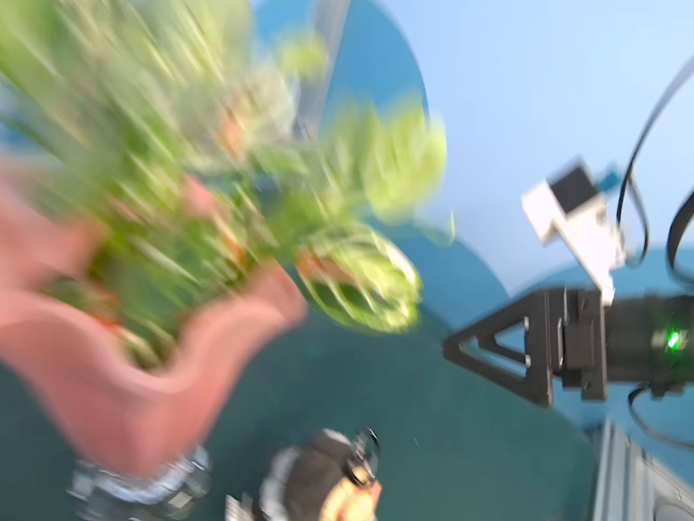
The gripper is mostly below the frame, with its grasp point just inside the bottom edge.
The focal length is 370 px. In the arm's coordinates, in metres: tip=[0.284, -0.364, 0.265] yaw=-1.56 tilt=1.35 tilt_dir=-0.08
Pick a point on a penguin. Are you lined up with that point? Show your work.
Penguin: at (319, 492)
Spot straight below the gripper: below the picture
Gap right in the picture ≈ 0.015 m
Gap up in the picture ≈ 0.080 m
Picture right, in the arm's axes = (cos(yaw), sin(yaw)) = (cos(-1.56), sin(-1.56)) = (0.011, -1.000)
Picture up, in the arm's axes = (-sin(yaw), cos(yaw)) = (1.000, 0.011)
Move = gap right * picture right + gap up * picture up = 0.015 * (0.011, -1.000) + 0.080 * (1.000, 0.011) = (0.080, -0.014) m
Target = tip + move = (0.284, -0.364) + (0.080, -0.014) = (0.364, -0.378) m
Distance to move = sqrt(0.080^2 + (-0.014)^2) = 0.081 m
Lined up (within 0.02 m)? 0.081 >= 0.02, so no
